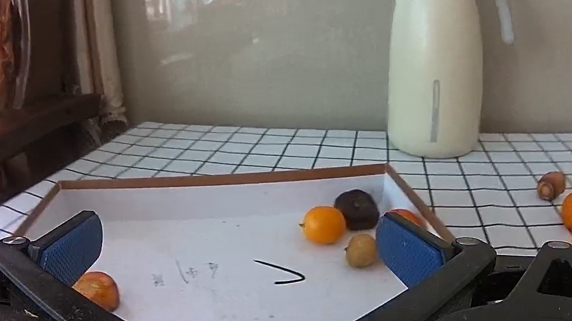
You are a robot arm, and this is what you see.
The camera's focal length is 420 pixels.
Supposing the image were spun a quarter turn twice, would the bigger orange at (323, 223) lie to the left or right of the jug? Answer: Right
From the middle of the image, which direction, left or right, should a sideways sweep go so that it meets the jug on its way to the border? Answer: Right
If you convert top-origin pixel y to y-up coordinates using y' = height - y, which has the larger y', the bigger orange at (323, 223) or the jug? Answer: The jug
